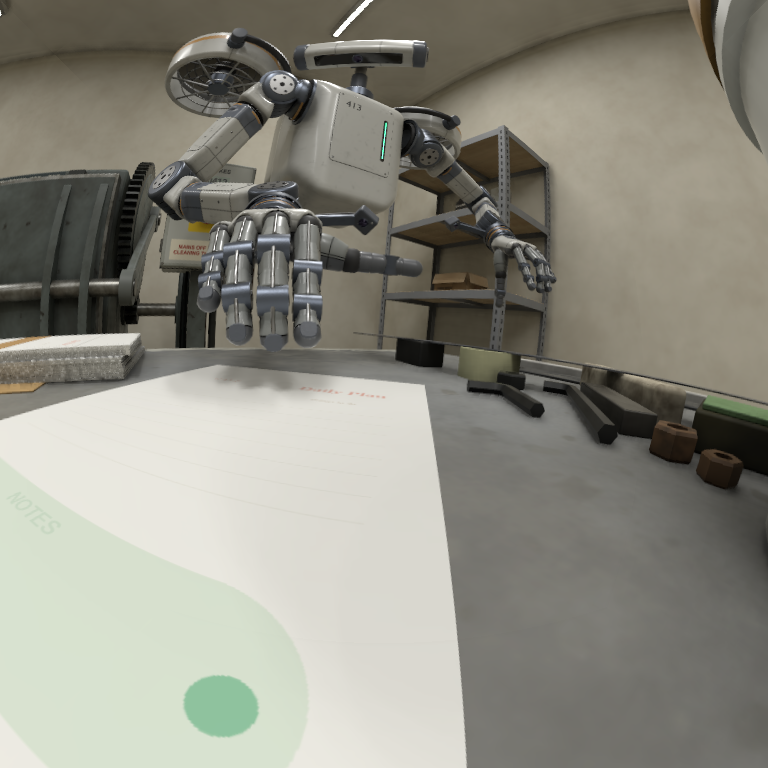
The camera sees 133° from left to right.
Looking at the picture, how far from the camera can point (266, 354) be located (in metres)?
0.310

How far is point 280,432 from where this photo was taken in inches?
3.84

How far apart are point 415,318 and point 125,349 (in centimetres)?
239.0

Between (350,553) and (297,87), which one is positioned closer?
(350,553)

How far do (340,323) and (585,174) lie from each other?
6.736 ft

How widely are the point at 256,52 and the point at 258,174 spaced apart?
73.75 inches

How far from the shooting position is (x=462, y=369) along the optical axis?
260 millimetres

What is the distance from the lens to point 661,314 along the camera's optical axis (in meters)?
1.076

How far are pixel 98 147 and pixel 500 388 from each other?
2.768 meters

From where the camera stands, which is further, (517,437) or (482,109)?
(482,109)

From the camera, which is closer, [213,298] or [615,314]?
[213,298]

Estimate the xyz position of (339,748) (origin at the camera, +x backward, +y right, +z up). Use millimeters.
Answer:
(-16, -4, -32)

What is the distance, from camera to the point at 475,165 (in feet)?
5.339

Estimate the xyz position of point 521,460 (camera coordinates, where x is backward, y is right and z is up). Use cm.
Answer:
(-9.1, 4.1, -2.3)

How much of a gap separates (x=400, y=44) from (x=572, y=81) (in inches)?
65.95

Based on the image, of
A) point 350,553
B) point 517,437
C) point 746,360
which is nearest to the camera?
point 350,553

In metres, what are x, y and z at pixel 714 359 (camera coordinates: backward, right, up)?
(-0.879, 1.379, 0.102)

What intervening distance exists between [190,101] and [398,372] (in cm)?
93.9

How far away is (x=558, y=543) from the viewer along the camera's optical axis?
1.96 inches

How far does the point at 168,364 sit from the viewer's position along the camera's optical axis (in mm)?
206

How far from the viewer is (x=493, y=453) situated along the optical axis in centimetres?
9.6

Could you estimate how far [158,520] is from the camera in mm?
45

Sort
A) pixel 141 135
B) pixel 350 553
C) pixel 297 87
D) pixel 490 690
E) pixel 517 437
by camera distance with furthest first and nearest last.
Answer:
pixel 141 135 → pixel 297 87 → pixel 517 437 → pixel 350 553 → pixel 490 690
